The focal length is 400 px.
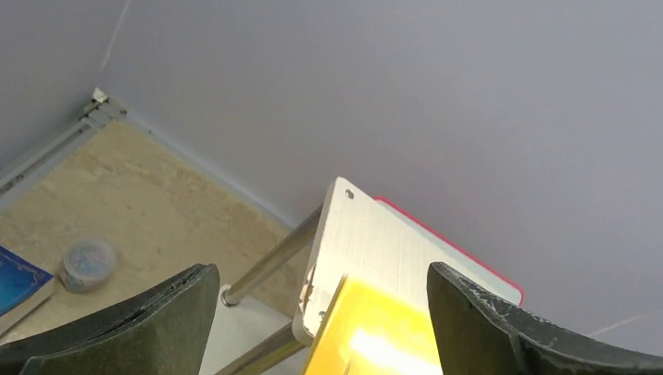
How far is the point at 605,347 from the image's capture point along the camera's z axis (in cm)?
7.1

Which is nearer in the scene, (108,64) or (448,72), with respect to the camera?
(448,72)

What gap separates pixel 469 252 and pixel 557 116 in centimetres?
33.7

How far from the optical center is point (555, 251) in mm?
797

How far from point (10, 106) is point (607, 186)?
931mm

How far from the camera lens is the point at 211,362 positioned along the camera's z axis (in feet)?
1.711

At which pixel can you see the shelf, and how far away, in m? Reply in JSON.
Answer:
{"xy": [374, 243], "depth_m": 0.412}

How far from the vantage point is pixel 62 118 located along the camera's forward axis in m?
0.689

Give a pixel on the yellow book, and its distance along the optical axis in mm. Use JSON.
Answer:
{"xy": [379, 368], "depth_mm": 229}

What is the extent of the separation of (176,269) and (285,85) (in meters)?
0.354

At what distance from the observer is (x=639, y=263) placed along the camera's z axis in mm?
778

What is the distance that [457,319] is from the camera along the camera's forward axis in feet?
0.356

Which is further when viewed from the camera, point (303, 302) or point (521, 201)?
point (521, 201)

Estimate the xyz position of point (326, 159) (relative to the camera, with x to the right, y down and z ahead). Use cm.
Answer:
(-0.9, -5.2, 76.2)

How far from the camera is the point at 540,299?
0.895m

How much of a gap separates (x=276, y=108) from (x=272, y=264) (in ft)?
1.017

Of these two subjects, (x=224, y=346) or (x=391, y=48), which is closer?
(x=224, y=346)

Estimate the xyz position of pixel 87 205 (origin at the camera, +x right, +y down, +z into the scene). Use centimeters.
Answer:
(-37.4, 2.8, 61.5)

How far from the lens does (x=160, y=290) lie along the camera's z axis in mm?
110
